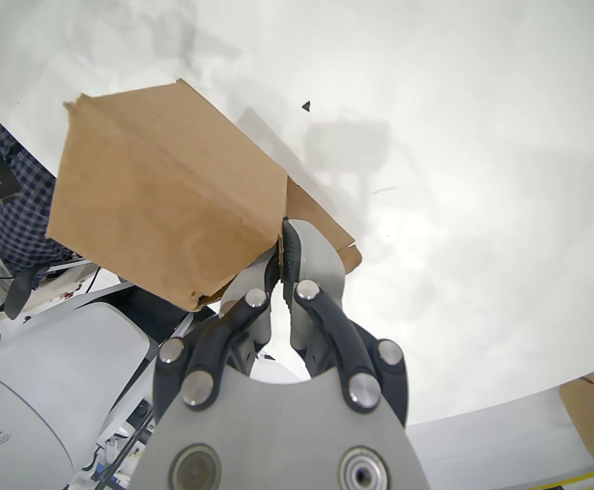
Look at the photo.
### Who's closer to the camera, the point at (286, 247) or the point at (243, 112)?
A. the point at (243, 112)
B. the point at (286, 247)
B

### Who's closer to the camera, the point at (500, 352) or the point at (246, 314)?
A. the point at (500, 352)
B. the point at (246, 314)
B

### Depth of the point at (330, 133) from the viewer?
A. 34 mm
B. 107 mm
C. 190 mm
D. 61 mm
C

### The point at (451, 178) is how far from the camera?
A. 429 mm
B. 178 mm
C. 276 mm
B

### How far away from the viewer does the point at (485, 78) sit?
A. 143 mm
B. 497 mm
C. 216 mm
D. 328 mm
A

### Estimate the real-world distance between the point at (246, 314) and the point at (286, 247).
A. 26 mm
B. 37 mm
B

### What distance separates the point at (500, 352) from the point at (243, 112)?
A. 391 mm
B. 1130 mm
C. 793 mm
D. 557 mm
A

